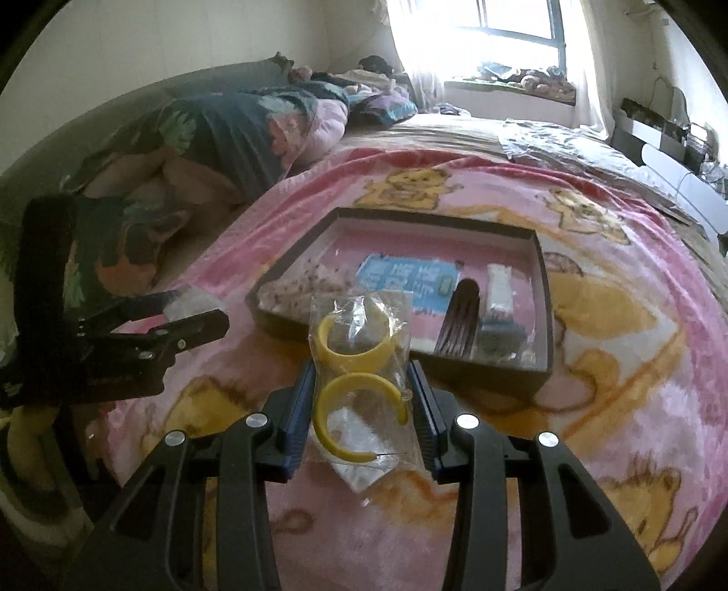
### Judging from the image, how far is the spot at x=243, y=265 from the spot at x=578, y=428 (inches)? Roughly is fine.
19

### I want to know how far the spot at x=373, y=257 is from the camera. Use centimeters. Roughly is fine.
37

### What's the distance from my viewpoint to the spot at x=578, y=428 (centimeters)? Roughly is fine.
16

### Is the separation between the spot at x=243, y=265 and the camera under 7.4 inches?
No

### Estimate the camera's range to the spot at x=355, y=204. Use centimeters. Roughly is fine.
50

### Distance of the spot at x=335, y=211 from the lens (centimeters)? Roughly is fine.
42

